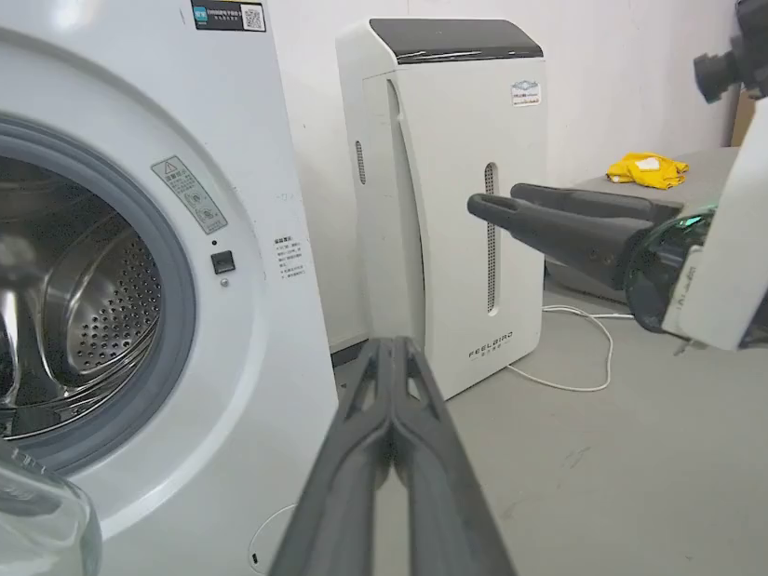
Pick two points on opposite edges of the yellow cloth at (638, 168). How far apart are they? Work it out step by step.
True size ≈ 20.4 cm
Edge pixels: (613, 165), (683, 174)
Apparent size = √((683 - 613)² + (174 - 165)²) = 71 px
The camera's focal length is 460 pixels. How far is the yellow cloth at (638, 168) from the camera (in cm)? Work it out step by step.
Distance = focal length · true size / apparent size = 460 · 20.4 / 71 = 132.2 cm
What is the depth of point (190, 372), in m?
0.499
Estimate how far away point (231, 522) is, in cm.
57.4
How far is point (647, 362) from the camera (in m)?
1.088
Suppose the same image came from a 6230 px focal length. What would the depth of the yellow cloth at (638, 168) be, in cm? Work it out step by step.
Distance = focal length · true size / apparent size = 6230 · 20.4 / 71 = 1790.0 cm
